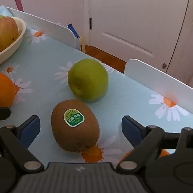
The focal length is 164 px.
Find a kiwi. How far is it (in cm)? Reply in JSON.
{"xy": [75, 125], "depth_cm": 15.5}
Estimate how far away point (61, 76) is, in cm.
25.3
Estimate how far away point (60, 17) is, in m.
1.207
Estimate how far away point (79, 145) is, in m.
0.151
